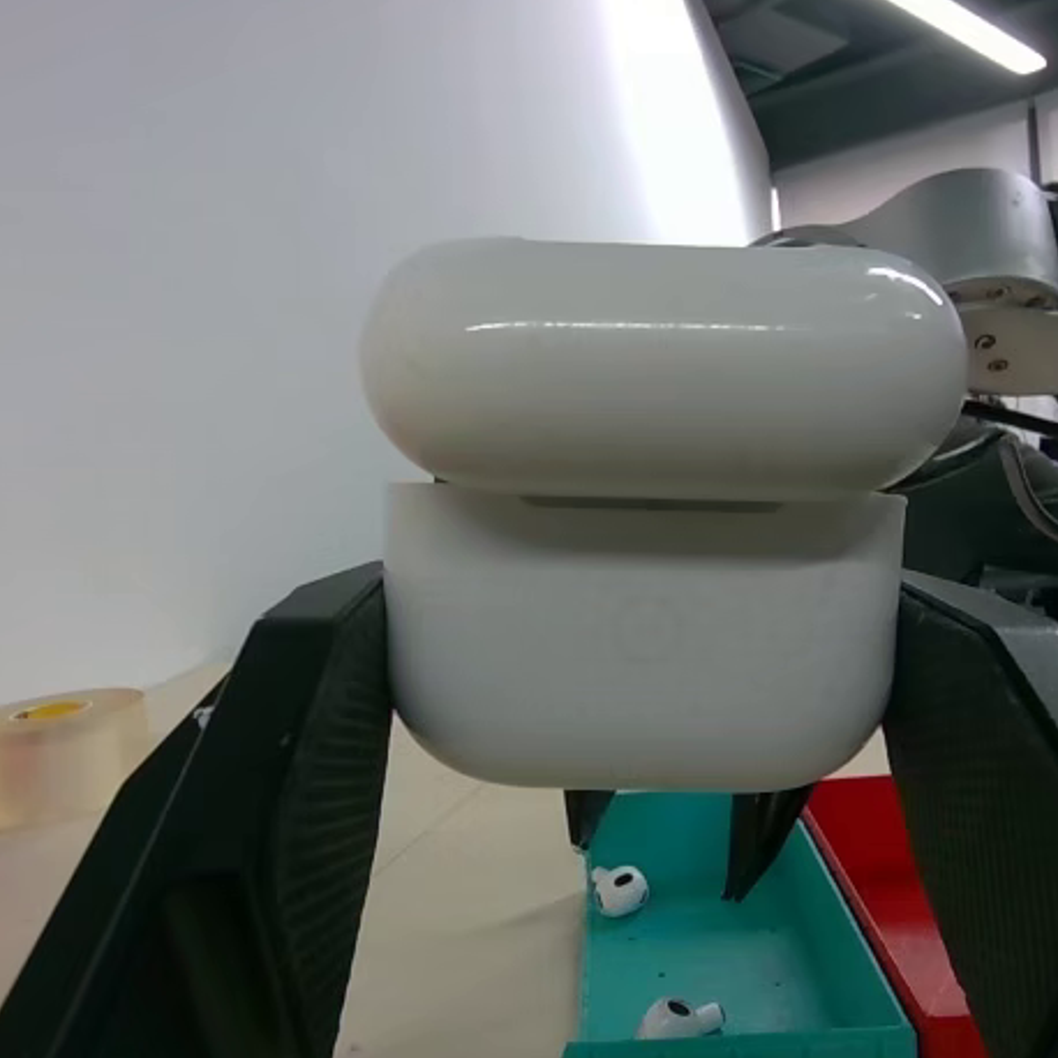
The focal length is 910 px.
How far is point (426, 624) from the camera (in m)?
0.09
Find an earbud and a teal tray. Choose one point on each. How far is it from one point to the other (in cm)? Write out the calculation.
Earbud: at (673, 1017), depth ≈ 25.2 cm
Teal tray: at (786, 962), depth ≈ 29.5 cm
Gap in the image plane ≈ 4.3 cm
Depth gap = 29.5 − 25.2 = 4.3 cm
Straight-line distance = √(gap in the image plane² + depth gap²) = √(4.3² + 4.3²) = 6.1 cm
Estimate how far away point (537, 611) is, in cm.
8.6
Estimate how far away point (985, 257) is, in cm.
24.5
